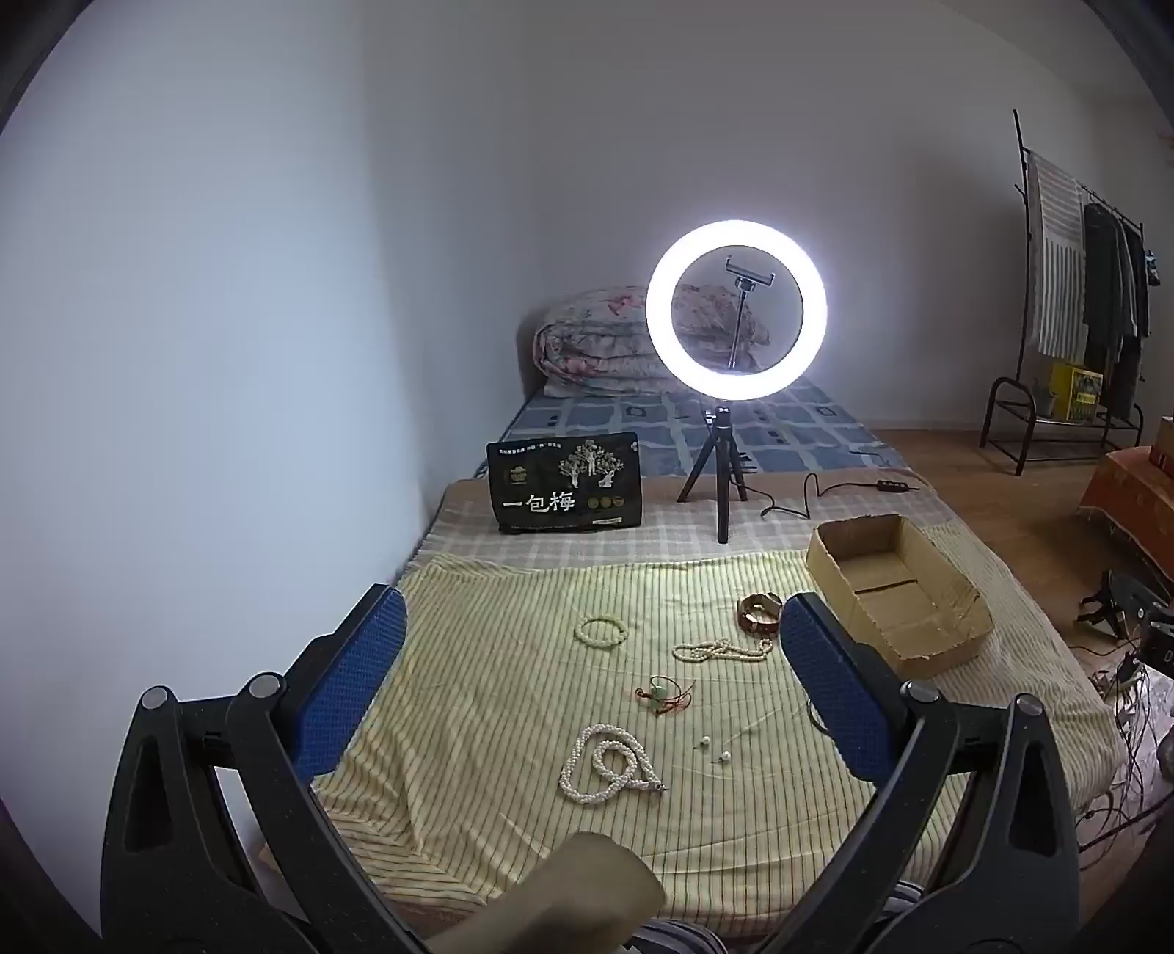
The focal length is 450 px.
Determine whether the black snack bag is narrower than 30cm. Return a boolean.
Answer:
True
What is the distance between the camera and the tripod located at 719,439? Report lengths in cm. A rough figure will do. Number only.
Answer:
68
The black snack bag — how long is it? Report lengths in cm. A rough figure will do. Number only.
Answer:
23
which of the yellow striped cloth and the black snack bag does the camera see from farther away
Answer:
black snack bag
